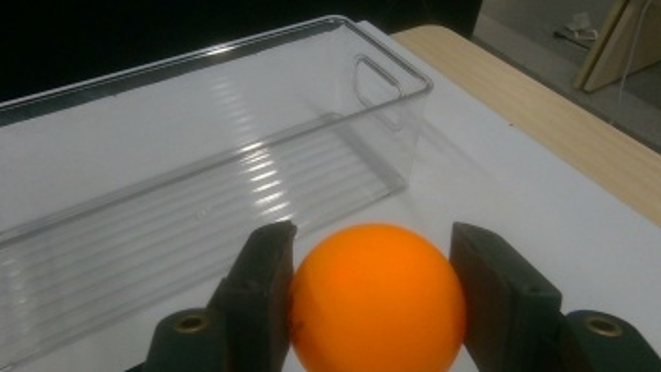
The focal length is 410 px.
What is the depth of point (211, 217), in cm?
24.9
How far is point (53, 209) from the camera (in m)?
0.250
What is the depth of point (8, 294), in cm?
21.4
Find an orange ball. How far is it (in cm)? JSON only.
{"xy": [376, 295], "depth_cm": 7.2}
